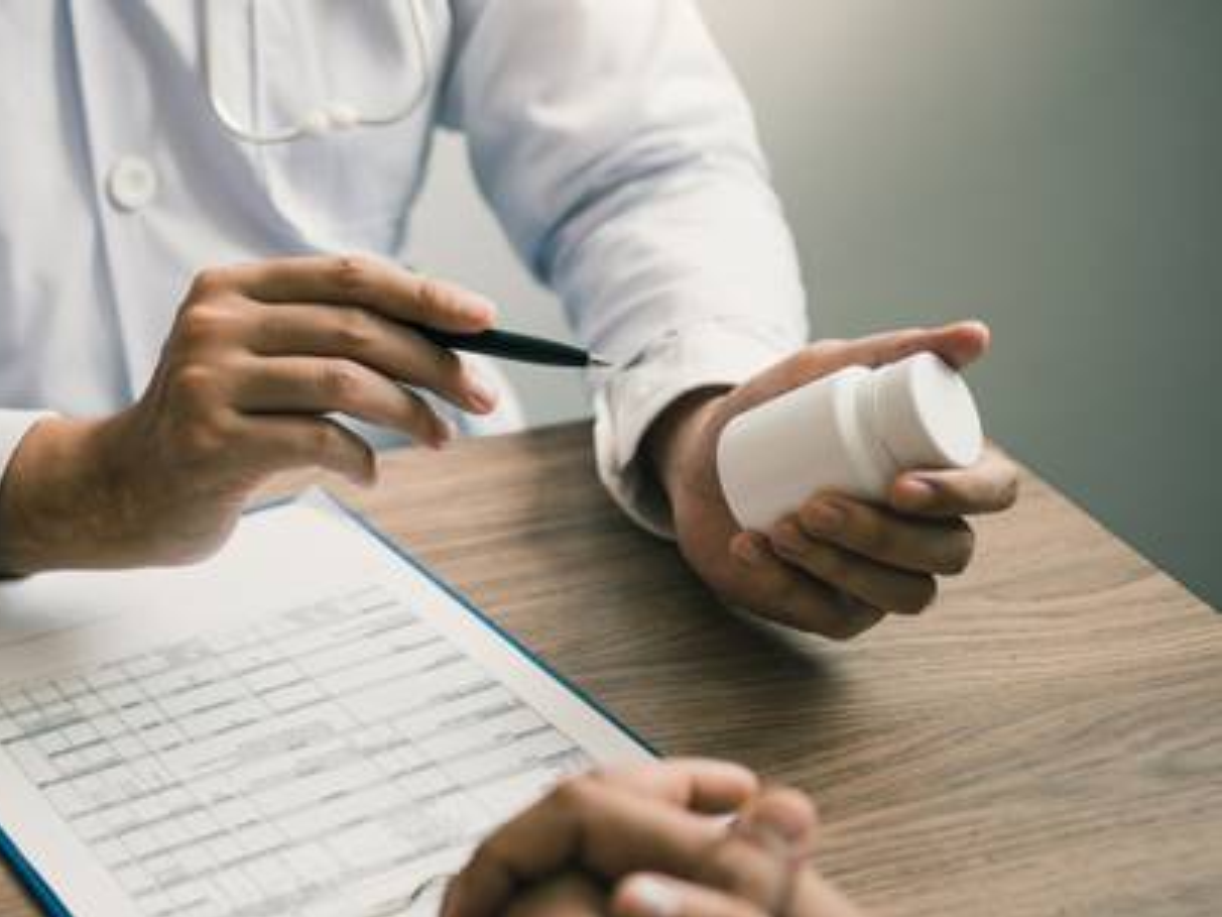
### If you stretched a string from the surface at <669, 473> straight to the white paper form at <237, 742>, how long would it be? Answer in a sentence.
My estimate is 0.23 metres.

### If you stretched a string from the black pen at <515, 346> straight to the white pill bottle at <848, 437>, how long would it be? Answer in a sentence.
My estimate is 0.12 metres.

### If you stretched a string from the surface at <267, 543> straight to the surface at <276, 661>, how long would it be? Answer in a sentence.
My estimate is 0.09 metres.

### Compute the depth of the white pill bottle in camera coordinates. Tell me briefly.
About 0.91 metres.

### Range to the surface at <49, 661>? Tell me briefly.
0.97 metres or so.

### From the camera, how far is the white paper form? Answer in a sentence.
It's 0.92 metres away.

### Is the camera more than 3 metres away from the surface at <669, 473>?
No

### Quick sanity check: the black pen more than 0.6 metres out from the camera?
Yes

